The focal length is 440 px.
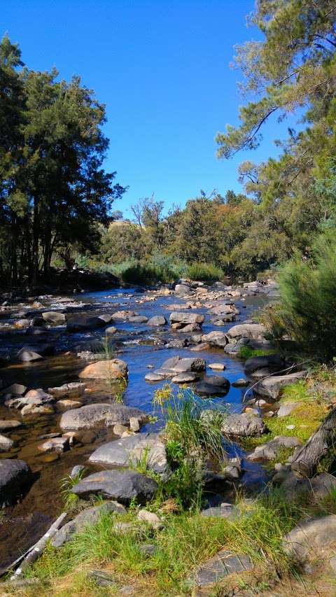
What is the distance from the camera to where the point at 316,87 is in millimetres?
8680

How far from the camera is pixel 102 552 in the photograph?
8.98 feet

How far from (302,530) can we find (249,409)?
374 cm

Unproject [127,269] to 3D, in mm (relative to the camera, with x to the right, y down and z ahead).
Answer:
(-3412, -2492, 37344)

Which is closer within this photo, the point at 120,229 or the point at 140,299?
the point at 140,299

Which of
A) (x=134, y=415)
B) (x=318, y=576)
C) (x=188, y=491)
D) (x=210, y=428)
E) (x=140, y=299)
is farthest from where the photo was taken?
(x=140, y=299)

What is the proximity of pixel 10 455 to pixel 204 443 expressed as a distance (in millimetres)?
2296

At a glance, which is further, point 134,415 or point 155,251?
point 155,251

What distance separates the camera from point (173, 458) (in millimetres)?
4230

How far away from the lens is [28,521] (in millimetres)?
3836

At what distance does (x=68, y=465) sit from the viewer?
4926 mm

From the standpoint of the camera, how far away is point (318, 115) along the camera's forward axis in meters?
9.75

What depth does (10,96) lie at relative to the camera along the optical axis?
83.4 ft

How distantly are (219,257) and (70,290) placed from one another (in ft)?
73.2

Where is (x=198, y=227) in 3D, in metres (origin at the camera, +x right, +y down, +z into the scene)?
(3.40, -7.88, 49.12)

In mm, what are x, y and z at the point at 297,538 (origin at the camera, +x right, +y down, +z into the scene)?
(775, 1434, 2631)

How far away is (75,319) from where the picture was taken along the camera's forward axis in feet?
53.3

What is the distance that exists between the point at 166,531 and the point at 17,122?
90.6ft

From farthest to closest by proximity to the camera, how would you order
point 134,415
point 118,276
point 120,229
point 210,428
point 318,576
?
point 120,229 → point 118,276 → point 134,415 → point 210,428 → point 318,576

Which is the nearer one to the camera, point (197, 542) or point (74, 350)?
point (197, 542)

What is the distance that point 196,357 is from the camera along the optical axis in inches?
393

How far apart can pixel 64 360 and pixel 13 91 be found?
840 inches

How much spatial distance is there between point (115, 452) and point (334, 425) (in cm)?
234
